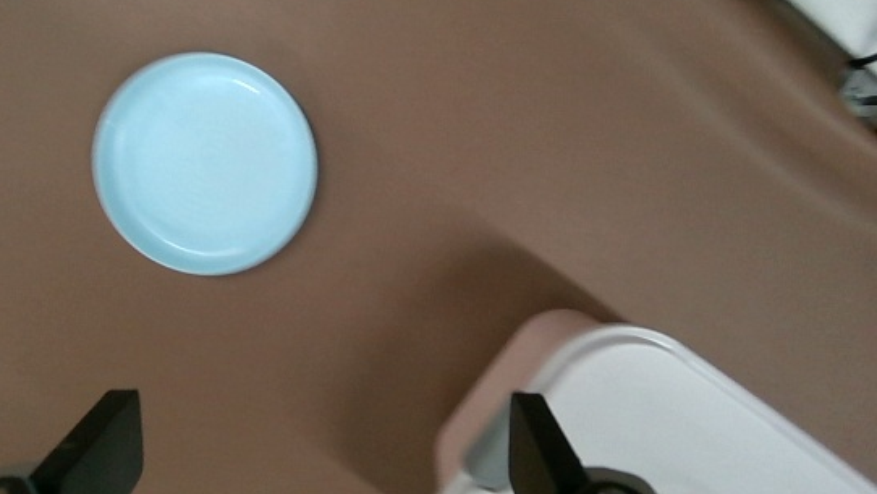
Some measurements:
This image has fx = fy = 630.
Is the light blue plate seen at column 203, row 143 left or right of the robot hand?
I'd say left.
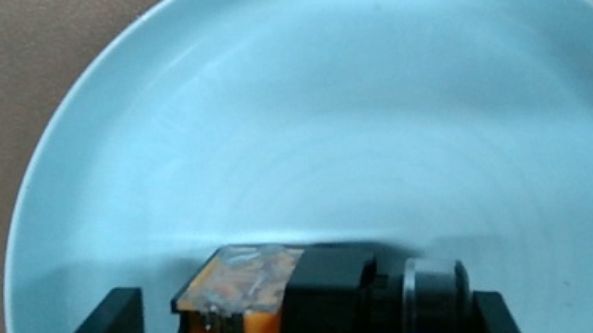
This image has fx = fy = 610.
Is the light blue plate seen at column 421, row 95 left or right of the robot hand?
I'd say right.
